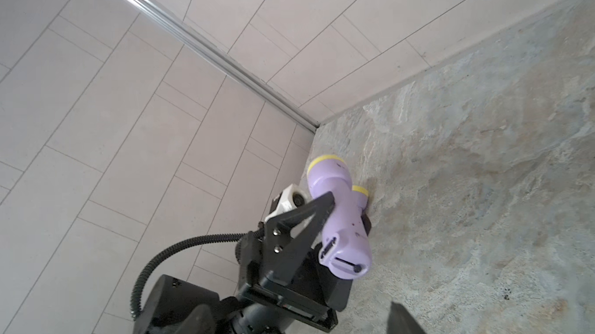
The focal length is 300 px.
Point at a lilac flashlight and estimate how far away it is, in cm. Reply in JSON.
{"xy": [345, 256], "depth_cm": 23.2}
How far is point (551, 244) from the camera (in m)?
0.309
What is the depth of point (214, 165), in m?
0.770
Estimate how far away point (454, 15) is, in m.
0.516
